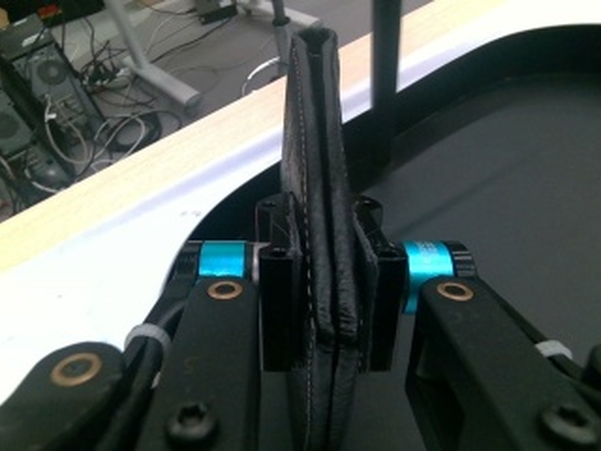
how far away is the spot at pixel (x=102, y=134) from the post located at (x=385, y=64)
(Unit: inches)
Somewhere around 56.3 in.
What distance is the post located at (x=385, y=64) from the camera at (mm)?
The camera is 180 mm from the post located at (x=385, y=64).
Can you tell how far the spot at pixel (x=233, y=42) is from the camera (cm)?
168.7 cm.
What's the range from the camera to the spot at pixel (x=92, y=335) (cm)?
Its depth is about 18.9 cm.
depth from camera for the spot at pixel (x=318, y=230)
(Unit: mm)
Estimated at 88 mm.
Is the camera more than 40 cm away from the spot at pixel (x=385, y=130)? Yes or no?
no
